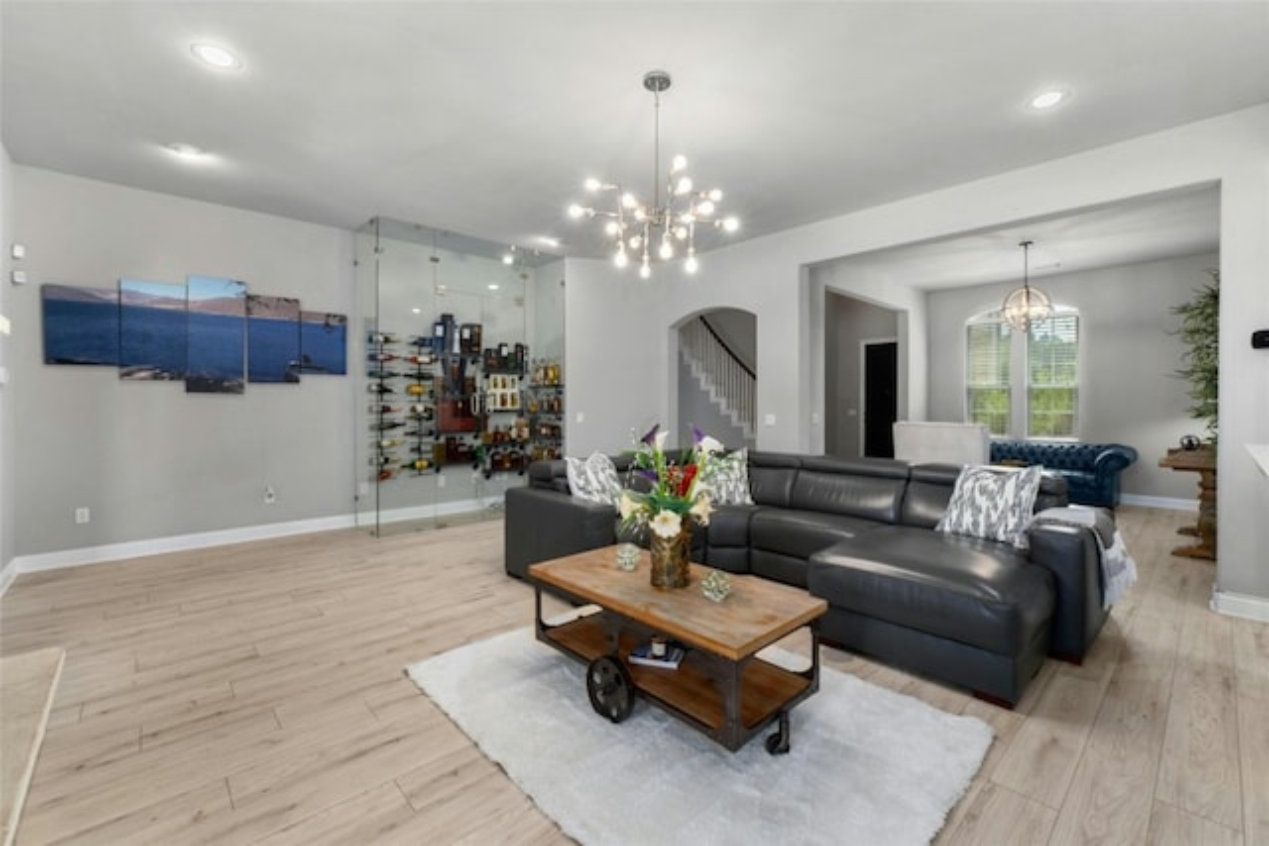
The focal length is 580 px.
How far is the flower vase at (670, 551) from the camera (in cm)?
250.3
